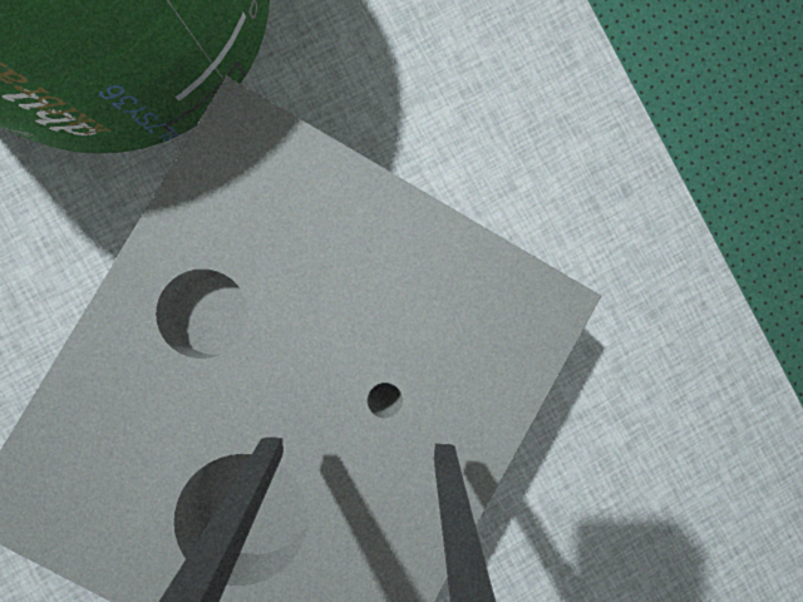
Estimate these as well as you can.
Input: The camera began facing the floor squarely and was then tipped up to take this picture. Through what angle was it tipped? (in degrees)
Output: 3 degrees
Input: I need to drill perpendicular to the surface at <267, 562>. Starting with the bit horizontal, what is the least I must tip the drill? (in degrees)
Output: 0 degrees
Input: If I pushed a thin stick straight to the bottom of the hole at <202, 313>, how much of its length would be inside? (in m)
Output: 0.011 meters
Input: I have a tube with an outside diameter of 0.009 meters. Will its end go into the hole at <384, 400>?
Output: Yes
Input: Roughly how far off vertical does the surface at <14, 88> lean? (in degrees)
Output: 1 degree
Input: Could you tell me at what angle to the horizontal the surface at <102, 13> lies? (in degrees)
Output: 89 degrees
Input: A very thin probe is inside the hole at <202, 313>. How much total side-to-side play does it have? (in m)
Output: 0.035 meters
